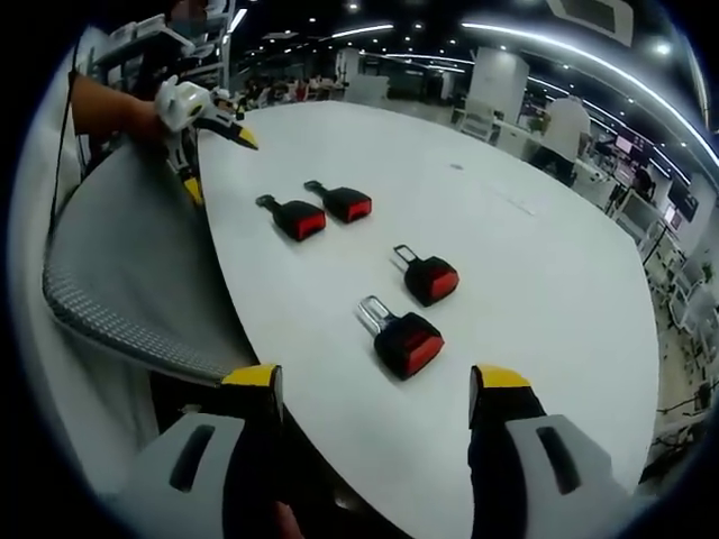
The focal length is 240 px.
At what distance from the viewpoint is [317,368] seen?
19.7 centimetres

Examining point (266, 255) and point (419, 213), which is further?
point (419, 213)

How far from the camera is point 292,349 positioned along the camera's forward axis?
0.207 meters

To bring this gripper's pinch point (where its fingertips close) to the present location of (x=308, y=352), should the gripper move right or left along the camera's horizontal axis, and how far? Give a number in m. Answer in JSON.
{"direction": "left", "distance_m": 0.058}

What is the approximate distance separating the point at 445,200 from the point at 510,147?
10.754ft

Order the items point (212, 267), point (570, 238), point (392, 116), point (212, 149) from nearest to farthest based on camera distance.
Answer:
point (212, 267) < point (570, 238) < point (212, 149) < point (392, 116)

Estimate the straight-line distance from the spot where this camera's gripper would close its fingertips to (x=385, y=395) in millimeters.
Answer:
78

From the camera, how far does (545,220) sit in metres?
0.508

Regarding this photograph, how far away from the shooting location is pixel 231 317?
0.224 m

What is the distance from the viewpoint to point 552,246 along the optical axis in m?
0.415

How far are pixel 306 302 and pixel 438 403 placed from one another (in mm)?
168

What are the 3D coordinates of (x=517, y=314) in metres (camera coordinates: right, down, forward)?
(0.198, 0.061, 0.264)

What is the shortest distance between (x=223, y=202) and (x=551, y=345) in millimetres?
577

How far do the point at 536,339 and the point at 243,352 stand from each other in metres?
0.336

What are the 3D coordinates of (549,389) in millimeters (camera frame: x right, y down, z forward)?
(211, 139, 187)

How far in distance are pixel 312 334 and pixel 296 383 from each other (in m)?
0.054

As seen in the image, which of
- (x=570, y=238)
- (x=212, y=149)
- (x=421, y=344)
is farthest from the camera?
(x=212, y=149)

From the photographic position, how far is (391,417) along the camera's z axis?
0.561 feet

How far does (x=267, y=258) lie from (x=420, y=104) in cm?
458.5

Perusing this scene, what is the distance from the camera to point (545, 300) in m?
0.289

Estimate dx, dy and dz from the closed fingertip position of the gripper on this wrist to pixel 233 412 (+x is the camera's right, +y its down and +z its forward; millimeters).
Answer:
(-50, -12, -64)

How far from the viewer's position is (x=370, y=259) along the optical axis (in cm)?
30.9

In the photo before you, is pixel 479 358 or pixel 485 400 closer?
pixel 485 400

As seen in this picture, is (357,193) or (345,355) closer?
(345,355)

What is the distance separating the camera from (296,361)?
0.199m

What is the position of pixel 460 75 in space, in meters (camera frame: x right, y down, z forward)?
(1.637, -3.374, 2.901)

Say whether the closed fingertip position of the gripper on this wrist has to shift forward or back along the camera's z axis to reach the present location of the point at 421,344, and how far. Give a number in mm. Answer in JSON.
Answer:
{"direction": "forward", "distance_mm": 70}
